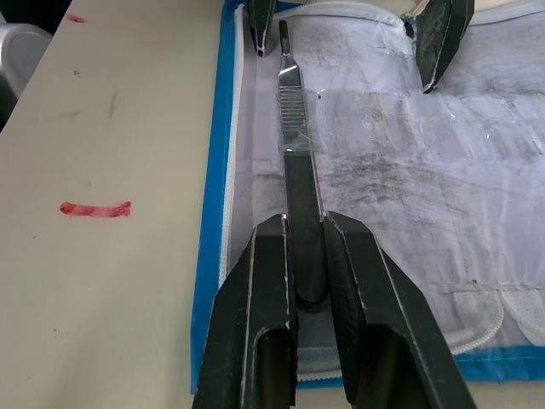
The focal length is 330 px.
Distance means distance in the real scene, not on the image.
- line length pixel 245,87 to pixel 300,39: 1.7 inches.
- line length pixel 102,147 to pixel 482,338: 5.5 inches.
- line length pixel 68,107 to pixel 244,25: 3.3 inches.
- pixel 68,107 camera depth: 5.0 inches.
- depth to pixel 300,39: 6.1 inches.
- viewer distance to pixel 482,338: 3.8 inches.
- pixel 244,25 distance to camera: 5.9 inches.
- pixel 245,87 range from camera: 5.3 inches.
